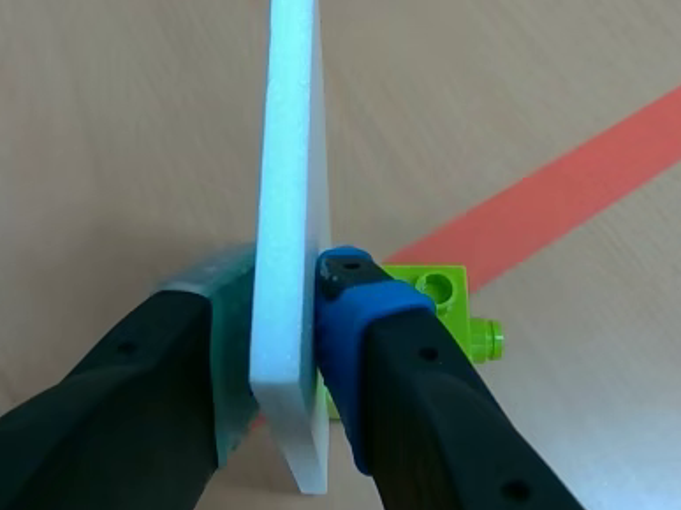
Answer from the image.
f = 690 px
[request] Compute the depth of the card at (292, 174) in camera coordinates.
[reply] Around 0.090 m
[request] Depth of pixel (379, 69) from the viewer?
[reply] Around 0.215 m
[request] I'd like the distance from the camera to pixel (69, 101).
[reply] Around 0.206 m
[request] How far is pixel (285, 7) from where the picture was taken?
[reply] Around 0.099 m
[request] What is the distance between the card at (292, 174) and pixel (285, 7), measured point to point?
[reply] Around 0.027 m
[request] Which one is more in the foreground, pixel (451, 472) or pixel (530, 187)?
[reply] Pixel (451, 472)
